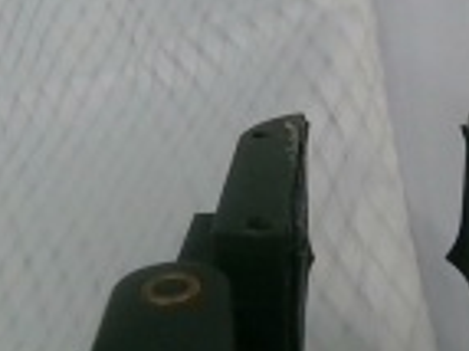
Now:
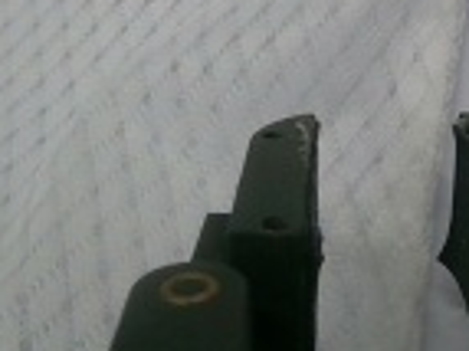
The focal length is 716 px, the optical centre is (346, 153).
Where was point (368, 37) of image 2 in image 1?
out of view
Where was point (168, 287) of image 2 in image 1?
on the gripper
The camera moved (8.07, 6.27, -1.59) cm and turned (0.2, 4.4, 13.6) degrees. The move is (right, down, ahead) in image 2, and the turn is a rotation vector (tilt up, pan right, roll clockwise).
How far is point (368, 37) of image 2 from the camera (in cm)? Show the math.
Same point in image 1: out of view, so can't triangulate
Estimated depth ≈ 12.9 cm
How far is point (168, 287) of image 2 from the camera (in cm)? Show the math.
Same point in image 1: it moves with the camera, so can't triangulate
Estimated depth ≈ 7.0 cm
